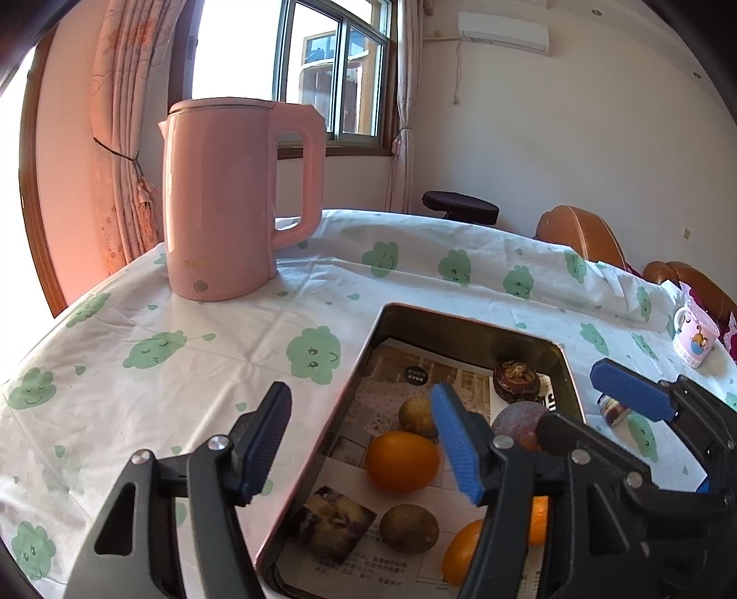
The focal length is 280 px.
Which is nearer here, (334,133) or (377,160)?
(334,133)

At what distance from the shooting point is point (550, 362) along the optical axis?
0.188 meters

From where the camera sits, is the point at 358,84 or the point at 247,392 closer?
the point at 247,392

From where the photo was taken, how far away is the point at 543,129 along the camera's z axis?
62.29 inches

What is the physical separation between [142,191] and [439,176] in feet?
7.524

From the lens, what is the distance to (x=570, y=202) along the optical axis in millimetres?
1770

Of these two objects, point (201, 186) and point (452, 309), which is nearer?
point (201, 186)

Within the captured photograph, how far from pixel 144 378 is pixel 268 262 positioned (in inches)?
7.52

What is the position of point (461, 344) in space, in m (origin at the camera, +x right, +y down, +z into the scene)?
(0.081, 0.023, 0.216)

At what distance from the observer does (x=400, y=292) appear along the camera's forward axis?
31.0 centimetres

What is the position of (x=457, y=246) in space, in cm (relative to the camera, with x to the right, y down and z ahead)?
(12.8, -9.1, 34.9)

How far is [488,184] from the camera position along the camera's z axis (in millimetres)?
2061

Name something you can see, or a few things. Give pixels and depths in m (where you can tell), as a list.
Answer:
- tall pink kettle (221, 203): 0.239 m
- patterned mug (693, 339)
- small orange (402, 461): 0.123 m
- newspaper-lined metal tray (459, 323): 0.205 m

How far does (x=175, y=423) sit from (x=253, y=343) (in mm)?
97

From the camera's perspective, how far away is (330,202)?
1.614 m

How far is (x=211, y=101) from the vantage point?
174 mm

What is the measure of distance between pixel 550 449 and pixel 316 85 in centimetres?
184.6

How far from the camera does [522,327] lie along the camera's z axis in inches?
10.85
